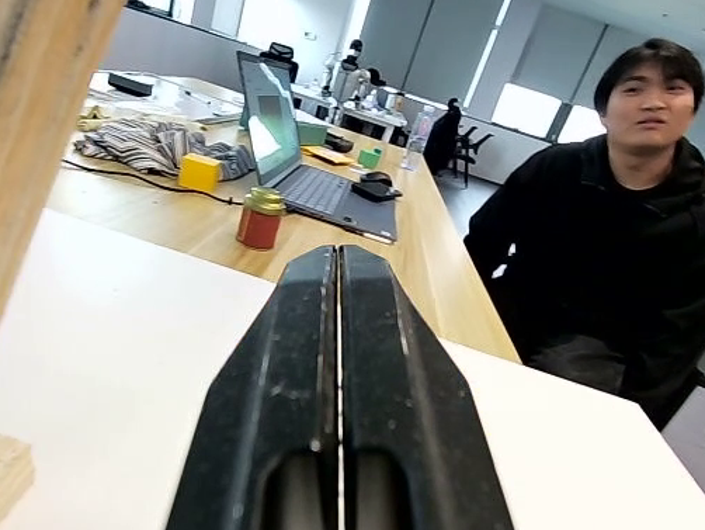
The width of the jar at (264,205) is 48 mm.
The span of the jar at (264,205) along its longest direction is 78 mm.
